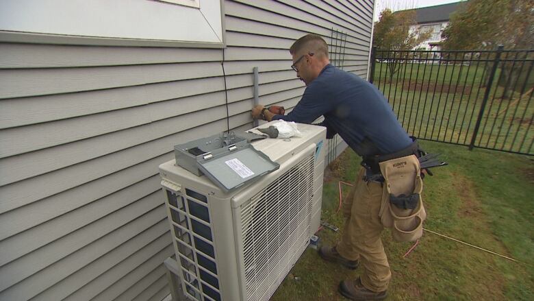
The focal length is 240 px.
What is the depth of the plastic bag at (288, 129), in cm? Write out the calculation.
Opposite edges: (272, 125), (297, 125)
Actual size ≈ 16.9 cm
Size in pixels = 297 - 272 = 25 px
Distance from the camera = focal length * actual size / size in pixels = 240 * 16.9 / 25 = 162.2 cm
